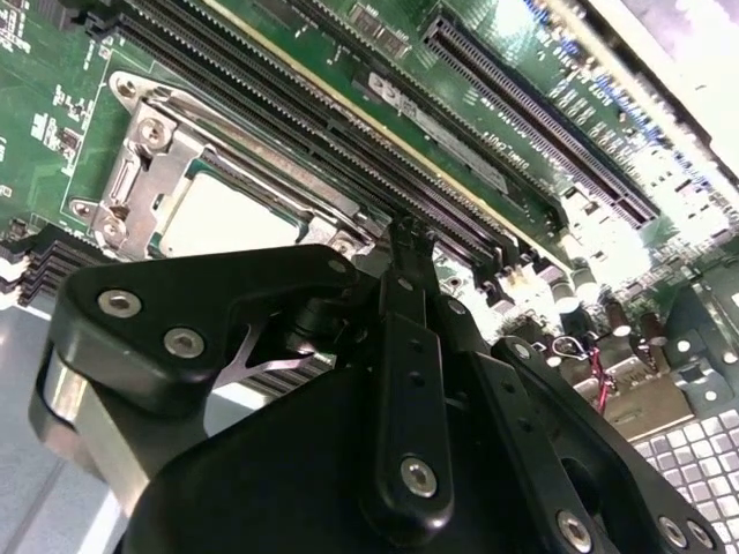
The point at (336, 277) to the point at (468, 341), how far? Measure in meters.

Approx. 0.036 m

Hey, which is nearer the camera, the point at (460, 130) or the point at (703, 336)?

The point at (460, 130)

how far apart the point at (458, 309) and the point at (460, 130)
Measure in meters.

Approx. 0.050 m

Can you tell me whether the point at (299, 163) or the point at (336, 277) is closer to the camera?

The point at (336, 277)

